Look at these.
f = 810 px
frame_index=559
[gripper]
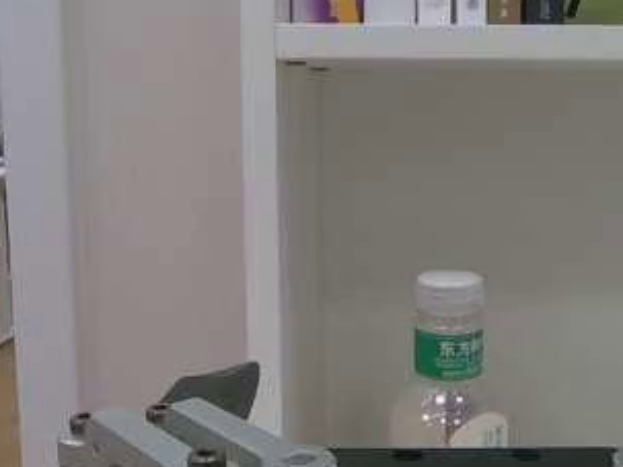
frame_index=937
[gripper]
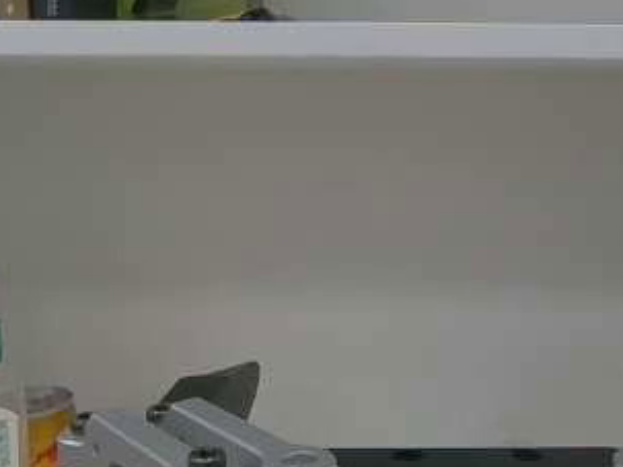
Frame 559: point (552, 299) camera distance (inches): 26.4
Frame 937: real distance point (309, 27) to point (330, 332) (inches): 13.2
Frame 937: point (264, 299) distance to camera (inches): 27.5
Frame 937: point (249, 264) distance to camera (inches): 27.3
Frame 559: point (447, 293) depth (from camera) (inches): 17.9
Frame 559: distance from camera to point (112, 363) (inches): 29.0
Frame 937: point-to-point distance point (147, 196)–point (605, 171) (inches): 15.1
